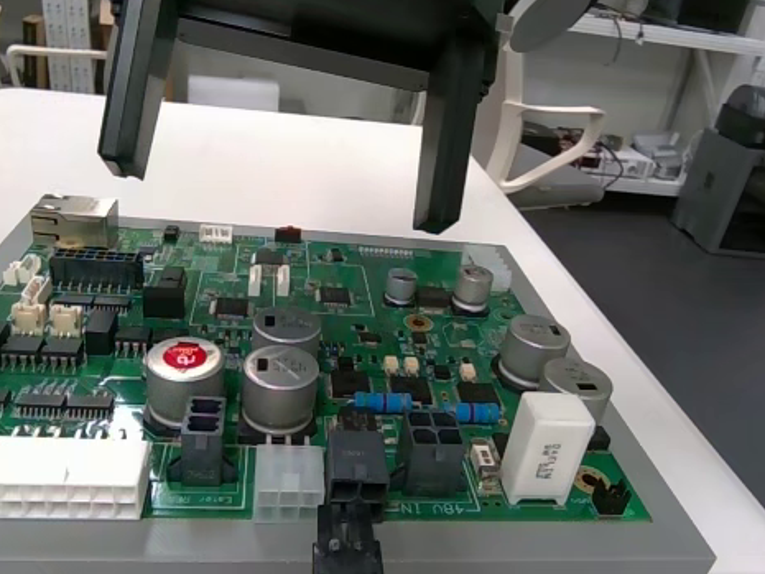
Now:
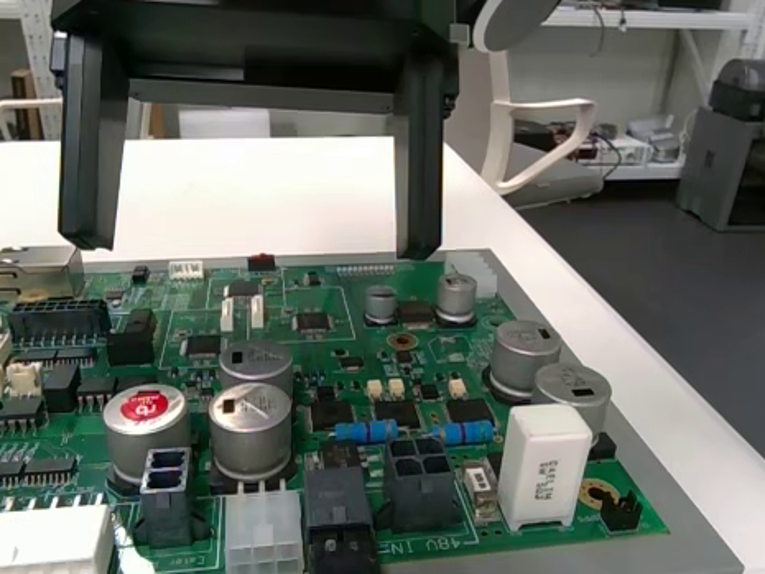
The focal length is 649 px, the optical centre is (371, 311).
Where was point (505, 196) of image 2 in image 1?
[509, 195]
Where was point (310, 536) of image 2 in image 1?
[332, 488]
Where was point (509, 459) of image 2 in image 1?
[516, 439]
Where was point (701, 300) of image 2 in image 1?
[686, 319]
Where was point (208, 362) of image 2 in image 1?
[235, 323]
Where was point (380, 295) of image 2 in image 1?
[401, 277]
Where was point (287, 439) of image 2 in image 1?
[311, 401]
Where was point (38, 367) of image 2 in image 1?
[79, 310]
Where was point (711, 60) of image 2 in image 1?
[722, 82]
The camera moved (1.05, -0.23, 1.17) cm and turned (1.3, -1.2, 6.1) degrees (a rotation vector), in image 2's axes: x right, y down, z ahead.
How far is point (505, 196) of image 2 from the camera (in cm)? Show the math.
In image 1: (509, 195)
Lens distortion: small
Without the rotation = (509, 195) rotated by (-1.3, 1.2, -6.1) degrees = (510, 195)
Parallax in x = 510 − 505 = 5 px, too small to triangulate
Depth ≈ 170.8 cm
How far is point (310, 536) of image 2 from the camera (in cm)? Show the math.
In image 1: (332, 488)
Lens distortion: small
Without the rotation = (332, 488) rotated by (-1.3, 1.2, -6.1) degrees = (365, 506)
Parallax in x = 365 − 310 = 55 px
Pixels from centre = 365 − 371 = -6 px
Depth = (focal length × move right − pixels from centre × move ahead) / parallax = (649 × 1.05 − (-6) × 1.17) / 55 = (681.45 − (-7.02)) / 55 = 688.47 / 55 = 12.5 cm
